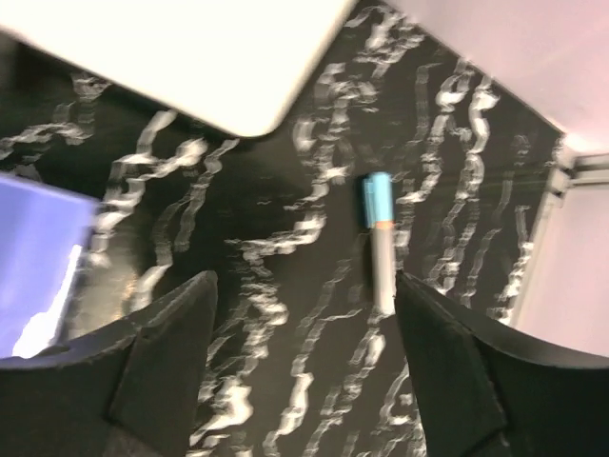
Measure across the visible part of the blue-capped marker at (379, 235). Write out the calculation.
True size: about 12.6 cm
Edges: (376, 172), (385, 315)
Apparent size = sqrt((385 - 376)^2 + (315 - 172)^2) = 143 px
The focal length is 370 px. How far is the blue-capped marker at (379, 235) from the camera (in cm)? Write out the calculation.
Distance = focal length * true size / apparent size = 370 * 12.6 / 143 = 32.6 cm
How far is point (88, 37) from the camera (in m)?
0.20
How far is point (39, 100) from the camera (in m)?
0.23
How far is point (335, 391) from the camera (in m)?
0.32
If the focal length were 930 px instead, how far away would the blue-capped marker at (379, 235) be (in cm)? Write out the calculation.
Distance = focal length * true size / apparent size = 930 * 12.6 / 143 = 81.9 cm
